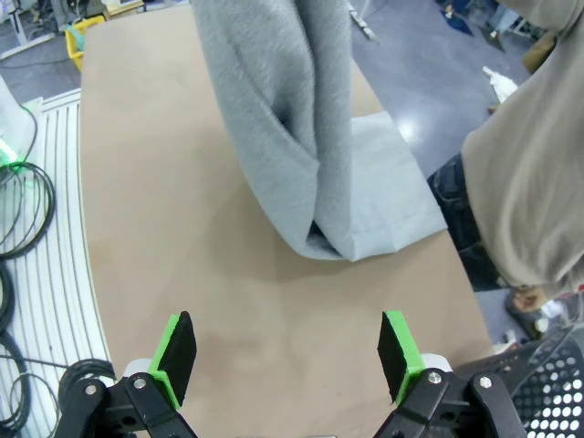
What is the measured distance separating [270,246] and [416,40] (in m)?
2.480

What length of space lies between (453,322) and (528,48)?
13.791ft

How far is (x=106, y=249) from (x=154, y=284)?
0.309ft

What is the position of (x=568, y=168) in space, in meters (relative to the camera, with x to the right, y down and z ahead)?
(0.394, -0.091, 0.350)

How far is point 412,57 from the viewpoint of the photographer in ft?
6.792

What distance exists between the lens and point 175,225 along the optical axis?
0.475 m

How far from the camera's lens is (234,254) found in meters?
0.480

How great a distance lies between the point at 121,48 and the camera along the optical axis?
22.55 inches

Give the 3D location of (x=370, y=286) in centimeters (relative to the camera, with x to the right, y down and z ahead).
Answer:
(12.4, 8.6, 50.5)

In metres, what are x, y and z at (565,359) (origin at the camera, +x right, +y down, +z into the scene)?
(0.386, 0.179, 0.328)

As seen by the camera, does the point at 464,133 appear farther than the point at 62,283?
Yes

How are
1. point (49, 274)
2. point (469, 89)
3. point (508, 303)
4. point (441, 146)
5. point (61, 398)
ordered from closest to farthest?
point (61, 398), point (49, 274), point (508, 303), point (441, 146), point (469, 89)

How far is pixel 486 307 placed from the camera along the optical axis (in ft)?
5.112

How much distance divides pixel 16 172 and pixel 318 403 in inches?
30.57

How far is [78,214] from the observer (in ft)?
1.915

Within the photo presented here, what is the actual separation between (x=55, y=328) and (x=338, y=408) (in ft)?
1.731

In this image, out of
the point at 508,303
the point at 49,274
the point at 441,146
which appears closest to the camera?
the point at 49,274

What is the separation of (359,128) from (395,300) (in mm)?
327

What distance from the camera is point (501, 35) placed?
270.8 cm

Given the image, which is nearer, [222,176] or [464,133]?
[222,176]

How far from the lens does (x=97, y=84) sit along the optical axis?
532mm

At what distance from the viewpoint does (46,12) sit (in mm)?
1481
